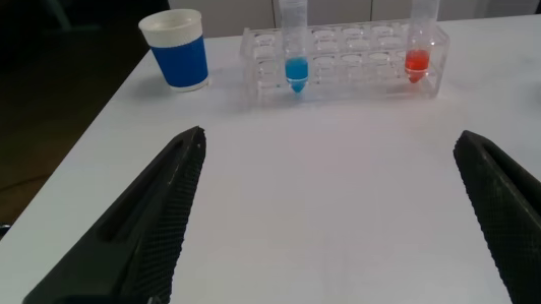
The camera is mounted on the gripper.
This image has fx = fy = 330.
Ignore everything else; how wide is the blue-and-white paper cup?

approx. 64 mm

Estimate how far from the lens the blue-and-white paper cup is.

approx. 394 mm

